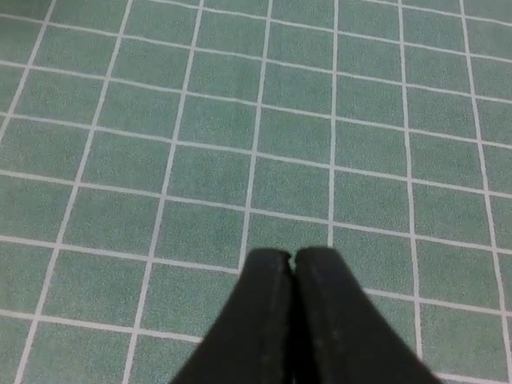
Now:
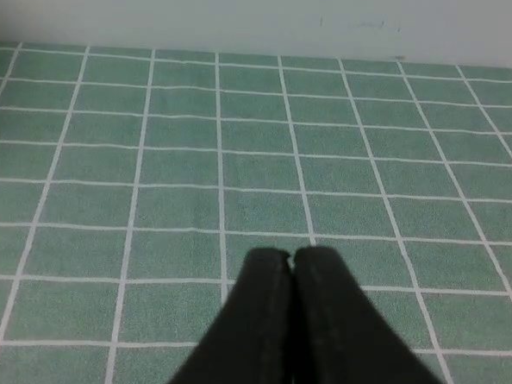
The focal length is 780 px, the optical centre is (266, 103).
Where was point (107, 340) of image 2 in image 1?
[158, 192]
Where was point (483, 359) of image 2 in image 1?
[446, 248]
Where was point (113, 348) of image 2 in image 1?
[162, 200]
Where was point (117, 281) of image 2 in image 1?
[170, 141]
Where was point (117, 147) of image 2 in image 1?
[180, 6]
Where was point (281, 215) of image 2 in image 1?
[311, 94]
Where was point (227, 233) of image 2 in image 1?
[263, 107]
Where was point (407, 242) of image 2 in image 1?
[412, 133]
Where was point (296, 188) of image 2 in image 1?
[329, 67]
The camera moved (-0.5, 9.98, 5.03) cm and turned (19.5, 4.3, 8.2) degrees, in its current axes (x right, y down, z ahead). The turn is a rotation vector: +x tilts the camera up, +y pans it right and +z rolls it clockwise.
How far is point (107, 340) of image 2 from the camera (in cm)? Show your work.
In image 1: (158, 192)
Lens distortion: small
Without the rotation = (158, 192) rotated by (-19.5, -4.3, -8.2) degrees = (118, 508)
Disparity in y = 508 − 340 = 168 px
Pixels from centre = 508 − 103 = 405 px
Depth = (focal length × move down − pixels from centre × move ahead) ÷ disparity = (780 × 9.98 − 405 × 5.03) ÷ 168 = (7784.4 − 2037.15) ÷ 168 = 5747.25 ÷ 168 = 34.2 cm
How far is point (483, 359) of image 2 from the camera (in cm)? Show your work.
In image 1: (446, 248)
Lens distortion: small
Without the rotation = (446, 248) rotated by (-19.5, -4.3, -8.2) degrees = (445, 520)
Disparity in y = 520 − 359 = 161 px
Pixels from centre = 520 − 103 = 417 px
Depth = (focal length × move down − pixels from centre × move ahead) ÷ disparity = (780 × 9.98 − 417 × 5.03) ÷ 161 = (7784.4 − 2097.51) ÷ 161 = 5686.89 ÷ 161 = 35.3 cm
